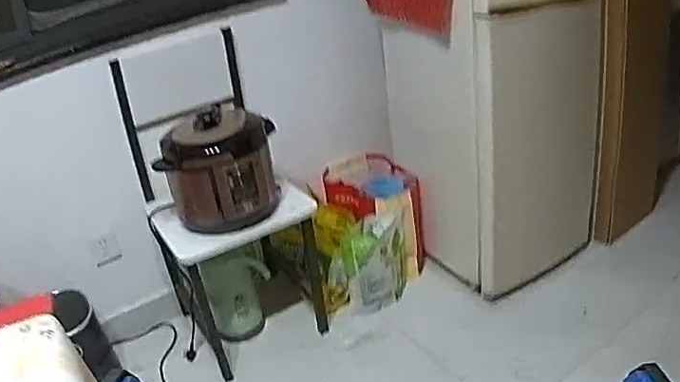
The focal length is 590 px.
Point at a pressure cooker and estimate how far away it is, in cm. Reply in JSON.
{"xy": [216, 157], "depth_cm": 128.8}
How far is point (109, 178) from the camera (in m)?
1.53
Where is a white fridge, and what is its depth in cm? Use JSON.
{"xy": [489, 109], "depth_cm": 141.9}
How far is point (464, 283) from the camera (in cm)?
182.7
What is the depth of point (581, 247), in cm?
191.7
